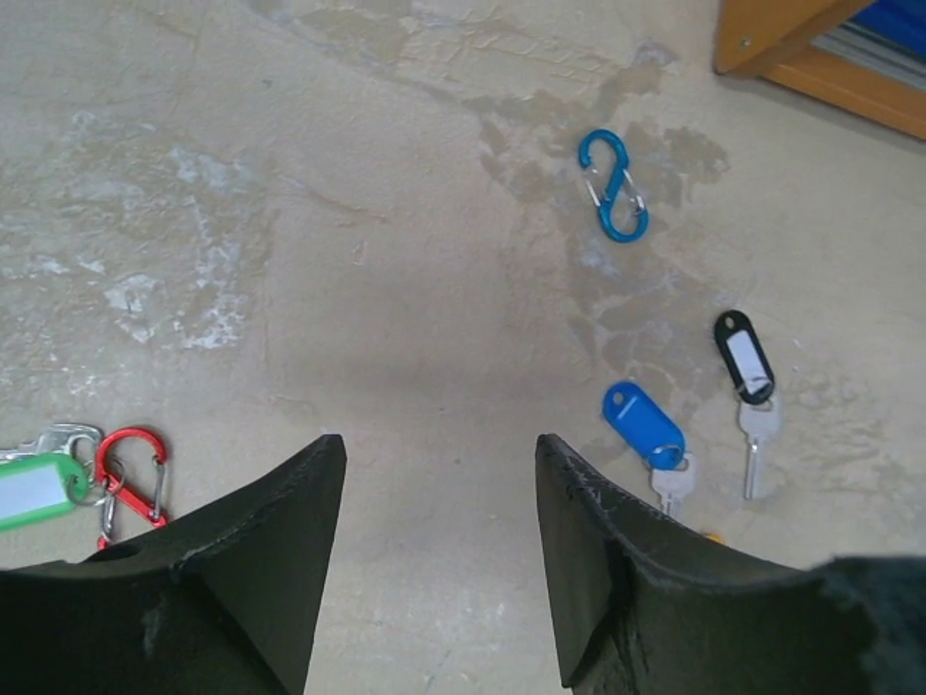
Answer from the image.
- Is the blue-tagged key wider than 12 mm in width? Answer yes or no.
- Yes
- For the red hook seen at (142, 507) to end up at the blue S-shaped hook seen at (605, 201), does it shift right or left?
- Right
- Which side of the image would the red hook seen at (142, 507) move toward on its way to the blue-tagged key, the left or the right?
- Right
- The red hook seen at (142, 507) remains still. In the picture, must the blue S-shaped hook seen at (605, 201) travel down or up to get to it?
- Down
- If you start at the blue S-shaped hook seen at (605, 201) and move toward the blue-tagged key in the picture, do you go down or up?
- Down
